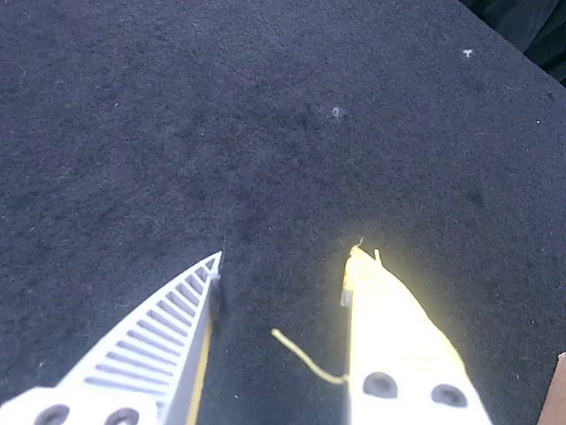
> I'd like to know the distance between the spot at pixel (351, 187) and the spot at pixel (70, 390). Give it in mm.
176 mm
> From this vantage point, how far off is the spot at pixel (388, 261) (mm)?
209 mm
> Tell me: the spot at pixel (351, 187) or the spot at pixel (202, 282), which is nearer the camera?
the spot at pixel (202, 282)
> Camera distance of the spot at pixel (303, 262) (mm)?
195 mm
> From where this photo was taken, how far away is the spot at pixel (296, 65) (mm)?
256 mm
> How far is the spot at pixel (303, 262) to the spot at pixel (202, 282) (mm)?
84 mm
